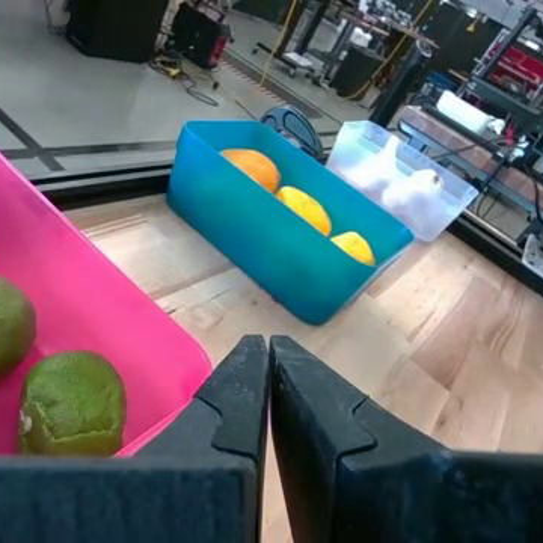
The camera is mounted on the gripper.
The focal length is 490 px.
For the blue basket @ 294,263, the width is 17.3 centimetres.
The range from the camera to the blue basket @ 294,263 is 34.4 centimetres.
